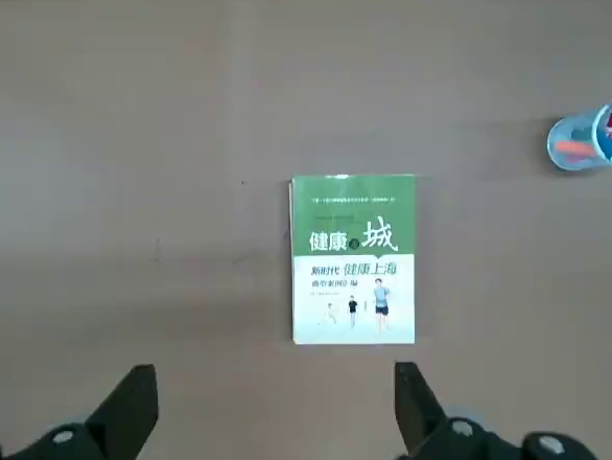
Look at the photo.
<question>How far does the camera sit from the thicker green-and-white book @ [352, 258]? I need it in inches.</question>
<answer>22.8 inches, roughly.</answer>
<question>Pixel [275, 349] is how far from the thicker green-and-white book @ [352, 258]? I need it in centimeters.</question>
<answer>Somewhere around 18.8 centimeters.</answer>
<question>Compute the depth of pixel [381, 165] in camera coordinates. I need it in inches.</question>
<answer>Around 24.1 inches.</answer>
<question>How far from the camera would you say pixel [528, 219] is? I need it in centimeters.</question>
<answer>Around 62.5 centimeters.</answer>
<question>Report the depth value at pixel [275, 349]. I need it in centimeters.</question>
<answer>Pixel [275, 349] sits about 62.3 centimeters away.</answer>
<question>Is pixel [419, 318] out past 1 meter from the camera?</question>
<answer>no</answer>
